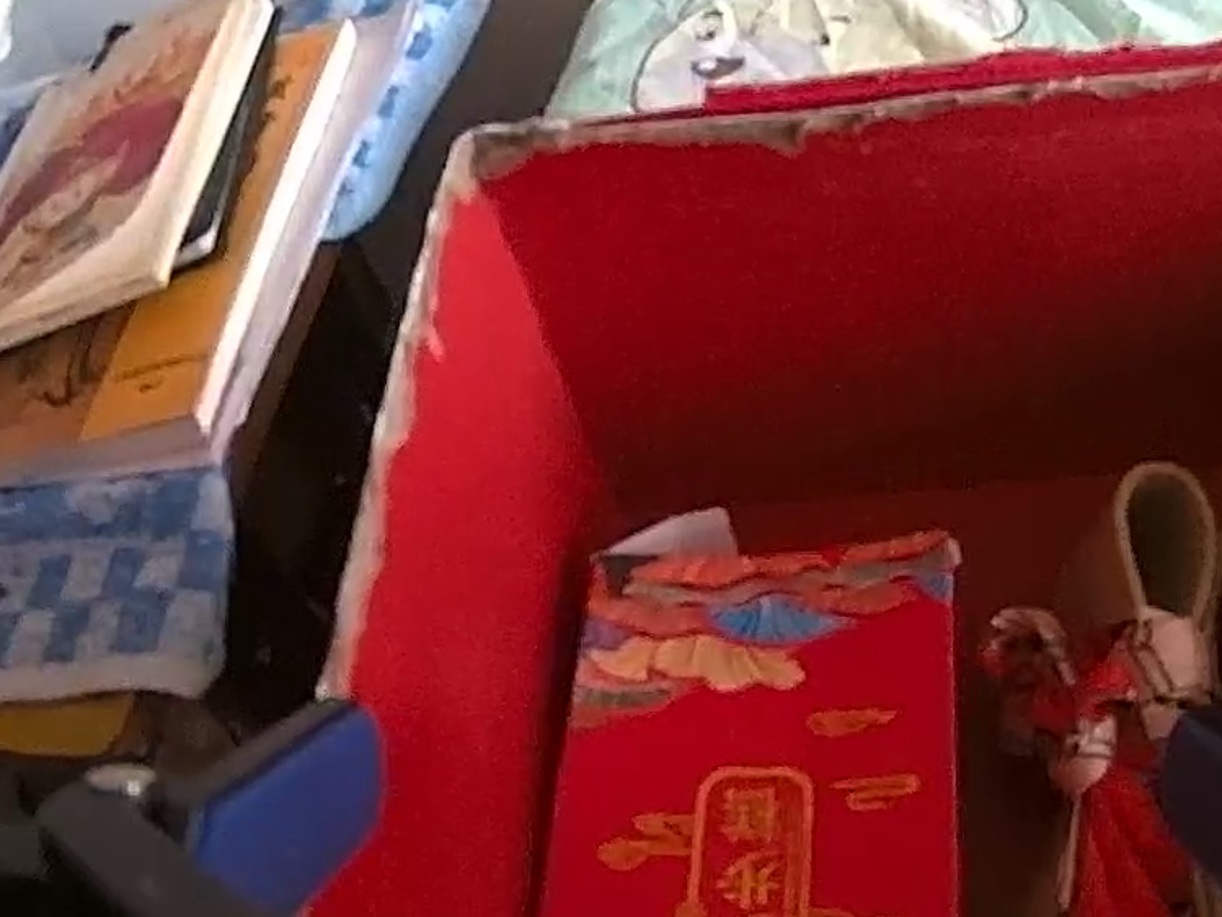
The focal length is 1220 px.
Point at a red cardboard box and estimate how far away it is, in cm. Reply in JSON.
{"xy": [757, 797], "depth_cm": 22.4}
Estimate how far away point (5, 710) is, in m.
0.333
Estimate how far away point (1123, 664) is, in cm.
22.6
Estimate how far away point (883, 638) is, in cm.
24.2
